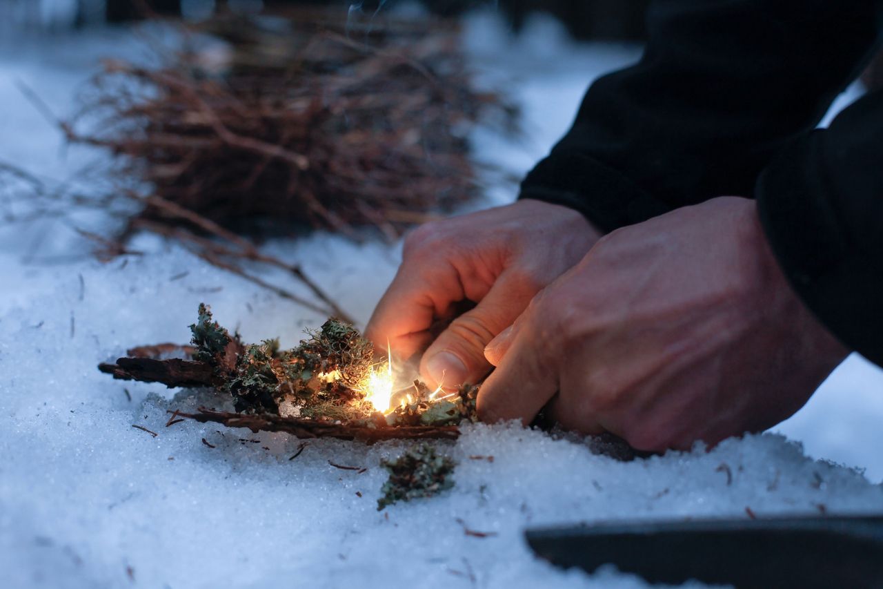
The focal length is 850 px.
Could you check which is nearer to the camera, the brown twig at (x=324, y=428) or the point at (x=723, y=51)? brown twig at (x=324, y=428)
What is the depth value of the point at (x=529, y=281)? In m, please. 0.397
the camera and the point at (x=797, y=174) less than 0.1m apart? No.
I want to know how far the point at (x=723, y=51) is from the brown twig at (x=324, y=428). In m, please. 0.246
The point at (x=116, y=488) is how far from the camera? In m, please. 0.304
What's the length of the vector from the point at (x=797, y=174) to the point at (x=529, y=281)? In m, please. 0.135
